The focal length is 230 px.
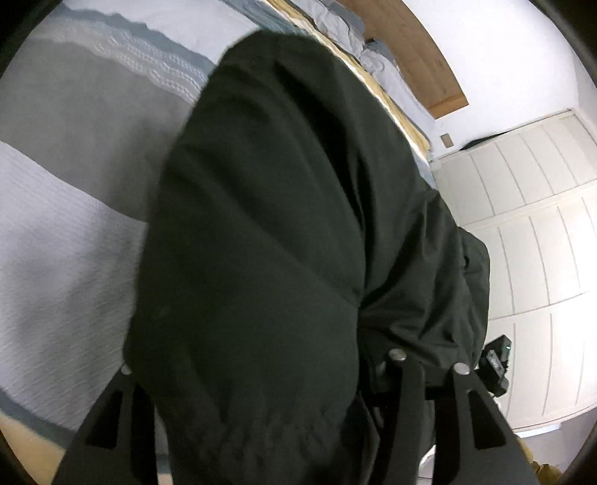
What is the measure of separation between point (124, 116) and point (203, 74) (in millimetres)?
154

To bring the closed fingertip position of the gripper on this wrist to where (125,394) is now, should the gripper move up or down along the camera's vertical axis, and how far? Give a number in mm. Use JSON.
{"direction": "down", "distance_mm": 18}

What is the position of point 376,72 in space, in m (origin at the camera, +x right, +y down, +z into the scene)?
(0.423, -0.923, 0.862)

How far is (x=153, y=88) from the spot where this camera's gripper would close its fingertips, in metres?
0.286

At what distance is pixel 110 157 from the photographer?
0.399ft

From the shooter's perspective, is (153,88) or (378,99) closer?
(153,88)

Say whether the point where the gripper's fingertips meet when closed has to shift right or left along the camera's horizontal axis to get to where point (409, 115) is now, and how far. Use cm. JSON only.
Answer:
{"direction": "right", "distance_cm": 66.2}

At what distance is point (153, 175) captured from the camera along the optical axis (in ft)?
0.484

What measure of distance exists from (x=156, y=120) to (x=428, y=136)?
1520 millimetres

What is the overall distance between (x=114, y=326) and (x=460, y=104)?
2.049 m

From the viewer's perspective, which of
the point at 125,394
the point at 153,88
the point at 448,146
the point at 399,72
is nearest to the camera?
the point at 125,394

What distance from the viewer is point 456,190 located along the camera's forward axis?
1546 millimetres

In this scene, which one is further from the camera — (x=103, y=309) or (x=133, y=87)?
(x=133, y=87)

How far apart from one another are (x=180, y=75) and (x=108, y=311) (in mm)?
295

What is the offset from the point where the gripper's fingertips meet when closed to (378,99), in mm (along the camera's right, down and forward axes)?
(377, -719, 686)

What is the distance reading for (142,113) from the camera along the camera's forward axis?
0.156 meters

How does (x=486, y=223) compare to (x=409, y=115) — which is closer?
(x=409, y=115)

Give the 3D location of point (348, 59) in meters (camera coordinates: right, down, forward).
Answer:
(0.241, -0.862, 0.745)

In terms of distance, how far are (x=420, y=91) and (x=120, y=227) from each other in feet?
5.916

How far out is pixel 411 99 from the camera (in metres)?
1.006

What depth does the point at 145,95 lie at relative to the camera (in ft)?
0.560

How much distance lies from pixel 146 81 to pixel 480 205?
2035mm

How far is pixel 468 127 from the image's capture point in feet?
4.255

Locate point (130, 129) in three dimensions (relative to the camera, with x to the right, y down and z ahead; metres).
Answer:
(-0.144, -0.107, 0.141)

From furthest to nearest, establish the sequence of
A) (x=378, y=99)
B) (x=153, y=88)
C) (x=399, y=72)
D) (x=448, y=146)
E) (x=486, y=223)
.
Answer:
(x=448, y=146) → (x=486, y=223) → (x=399, y=72) → (x=378, y=99) → (x=153, y=88)

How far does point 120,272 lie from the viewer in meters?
0.127

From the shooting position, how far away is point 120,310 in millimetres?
130
